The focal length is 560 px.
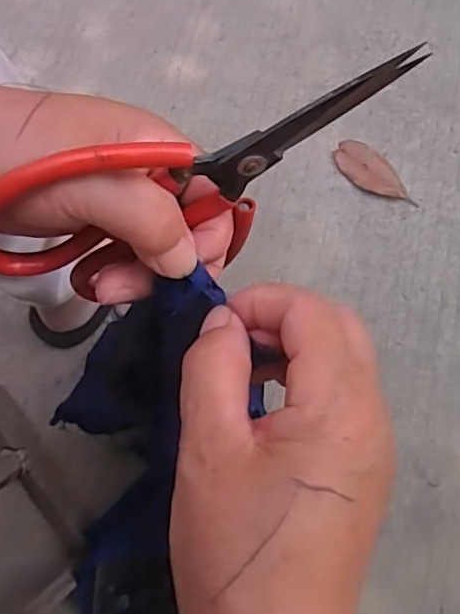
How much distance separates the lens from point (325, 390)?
0.194 meters

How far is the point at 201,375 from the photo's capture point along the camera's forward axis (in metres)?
0.211

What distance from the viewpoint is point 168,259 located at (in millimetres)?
230

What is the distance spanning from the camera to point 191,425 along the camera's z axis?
20.6 centimetres

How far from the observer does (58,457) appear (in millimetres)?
741

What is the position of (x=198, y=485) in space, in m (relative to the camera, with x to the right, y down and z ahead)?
(-0.008, 0.053, 0.197)

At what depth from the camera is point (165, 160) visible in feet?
0.684

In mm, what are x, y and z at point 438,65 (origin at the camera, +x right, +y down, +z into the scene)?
(319, -369, 771)

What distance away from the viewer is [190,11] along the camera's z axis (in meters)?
0.826

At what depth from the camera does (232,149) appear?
0.212 meters

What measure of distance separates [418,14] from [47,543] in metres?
0.871

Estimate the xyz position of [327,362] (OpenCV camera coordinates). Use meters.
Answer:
(0.035, 0.017, 0.198)

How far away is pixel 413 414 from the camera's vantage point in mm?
704
